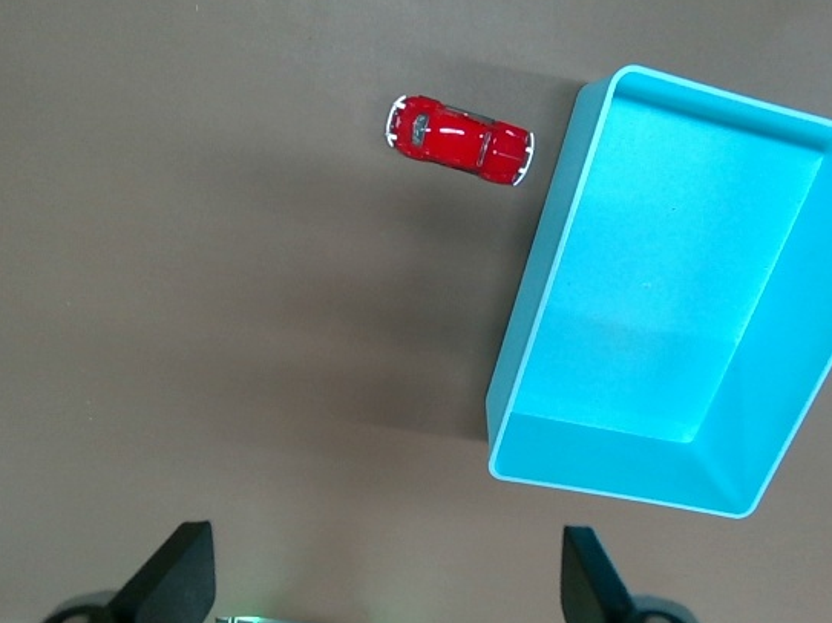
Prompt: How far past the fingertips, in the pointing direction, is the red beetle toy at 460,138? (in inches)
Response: 11.9 inches ahead.

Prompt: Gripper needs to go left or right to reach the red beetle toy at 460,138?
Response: For the red beetle toy at 460,138, it's right.

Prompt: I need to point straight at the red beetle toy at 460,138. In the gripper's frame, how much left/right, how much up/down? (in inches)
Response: You'd move 1.4 inches to the right and 6.6 inches up.

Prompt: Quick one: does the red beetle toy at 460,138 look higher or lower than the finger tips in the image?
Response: In the image, the red beetle toy at 460,138 appears higher than the finger tips.

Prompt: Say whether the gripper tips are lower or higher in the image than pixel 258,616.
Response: In the image, the gripper tips appear higher than pixel 258,616.

